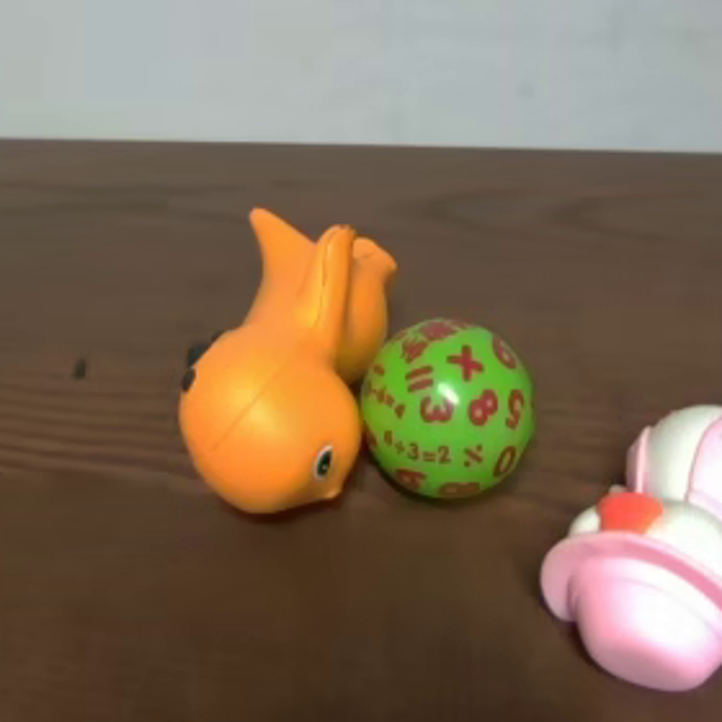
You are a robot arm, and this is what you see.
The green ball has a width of 6.2 centimetres.
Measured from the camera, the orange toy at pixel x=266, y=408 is 29.5 centimetres away.
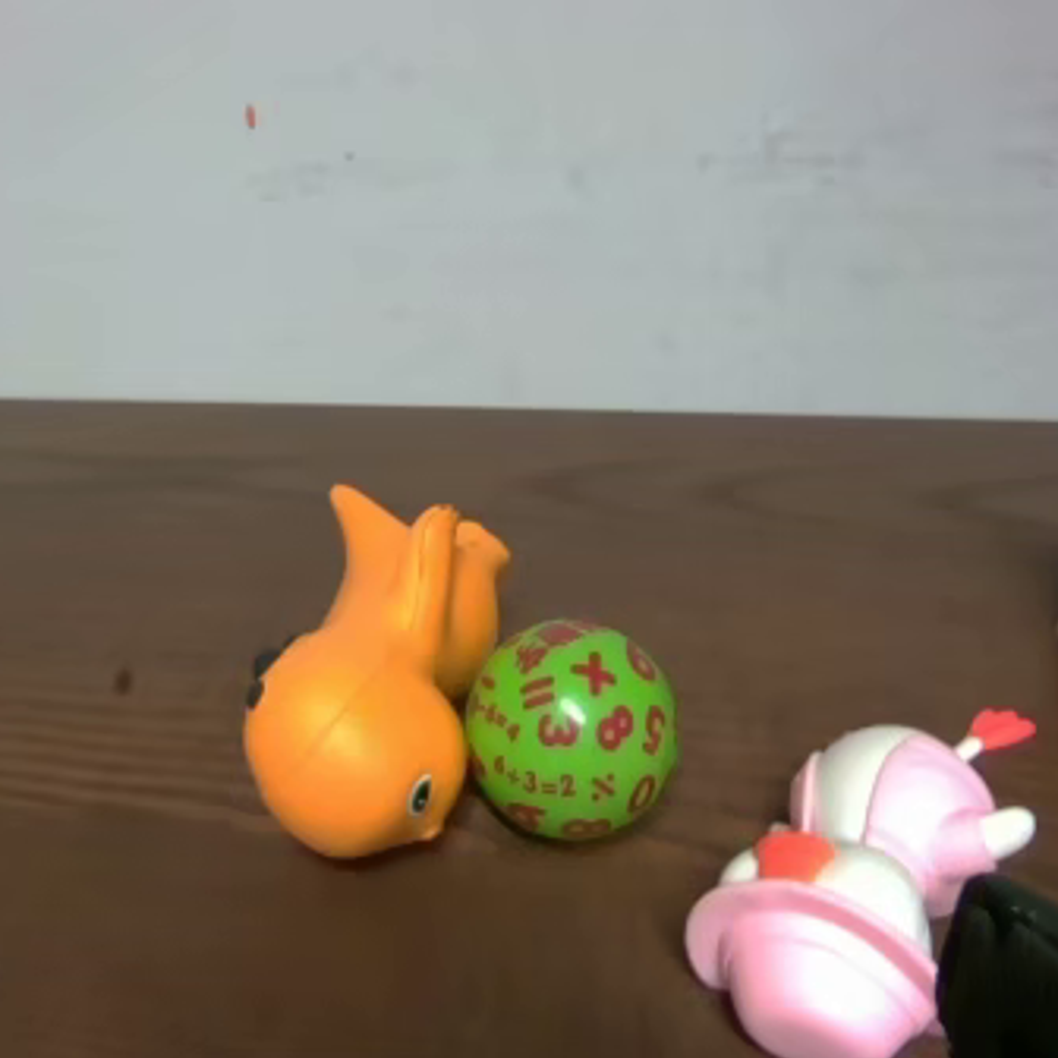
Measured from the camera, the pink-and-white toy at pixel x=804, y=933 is 24.4 centimetres away.
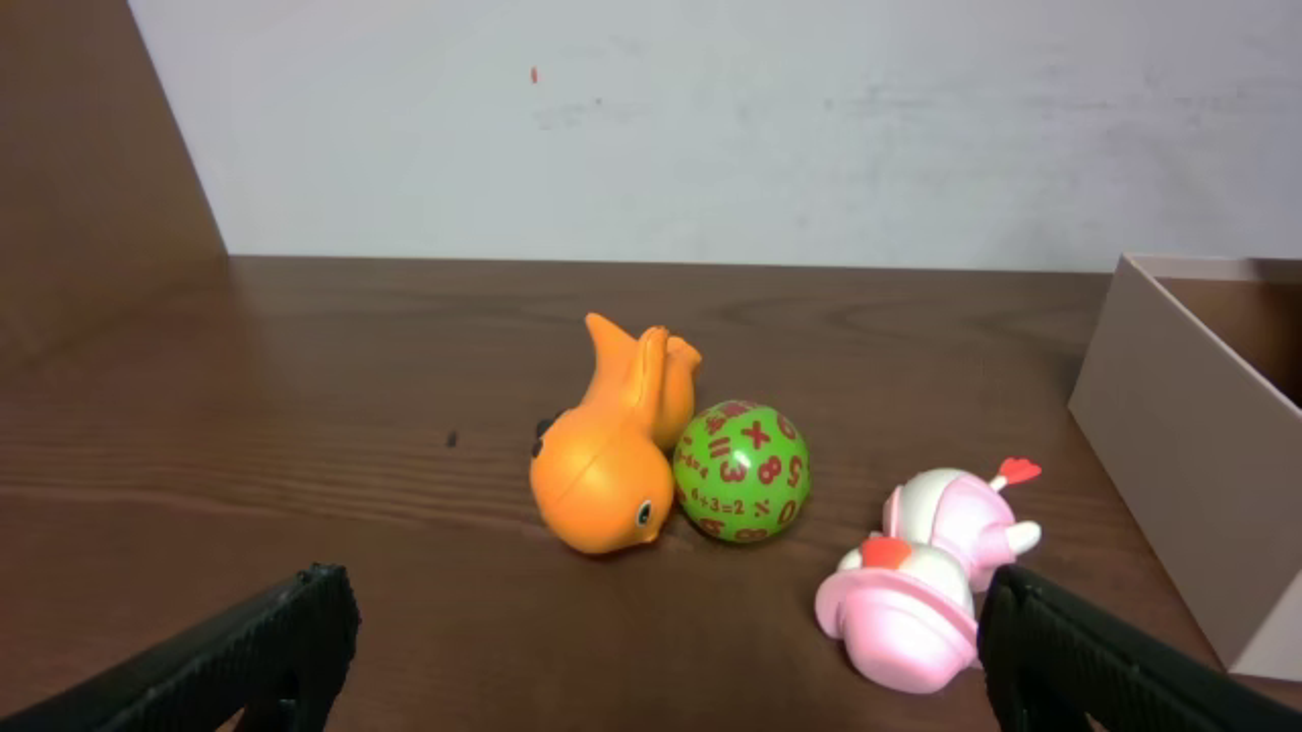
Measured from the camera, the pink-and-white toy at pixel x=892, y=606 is 24.4 centimetres away.
